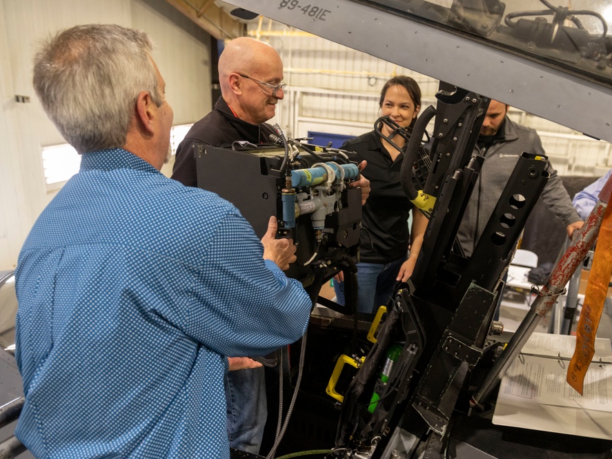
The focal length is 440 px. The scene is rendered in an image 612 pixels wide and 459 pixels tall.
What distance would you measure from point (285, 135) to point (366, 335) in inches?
44.7

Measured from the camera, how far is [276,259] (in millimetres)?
1414

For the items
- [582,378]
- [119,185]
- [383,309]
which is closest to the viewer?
[119,185]

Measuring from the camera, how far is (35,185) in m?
4.78

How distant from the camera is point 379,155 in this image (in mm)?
2698

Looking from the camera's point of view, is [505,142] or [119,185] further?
[505,142]

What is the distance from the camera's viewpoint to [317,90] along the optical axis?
767cm

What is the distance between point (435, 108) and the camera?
1477mm

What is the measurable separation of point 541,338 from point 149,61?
68.6 inches

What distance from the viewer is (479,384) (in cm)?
160

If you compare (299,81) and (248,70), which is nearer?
(248,70)

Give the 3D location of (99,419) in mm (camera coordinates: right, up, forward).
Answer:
(-434, -399, 931)

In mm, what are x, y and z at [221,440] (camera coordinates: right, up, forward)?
(-199, -499, 1040)

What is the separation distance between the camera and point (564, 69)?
1019 mm

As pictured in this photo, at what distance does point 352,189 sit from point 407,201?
3.37 ft

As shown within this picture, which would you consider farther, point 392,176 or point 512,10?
point 392,176

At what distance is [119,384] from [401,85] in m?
2.29

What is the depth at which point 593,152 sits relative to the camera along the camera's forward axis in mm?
6617

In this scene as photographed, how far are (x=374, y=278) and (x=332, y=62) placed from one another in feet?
18.4

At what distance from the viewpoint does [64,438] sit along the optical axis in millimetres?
963

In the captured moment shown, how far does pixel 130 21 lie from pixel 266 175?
5.52 m

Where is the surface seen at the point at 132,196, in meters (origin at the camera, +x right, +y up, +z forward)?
(-0.36, 0.07, 0.91)

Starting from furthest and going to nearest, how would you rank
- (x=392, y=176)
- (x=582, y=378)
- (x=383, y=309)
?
(x=392, y=176), (x=383, y=309), (x=582, y=378)
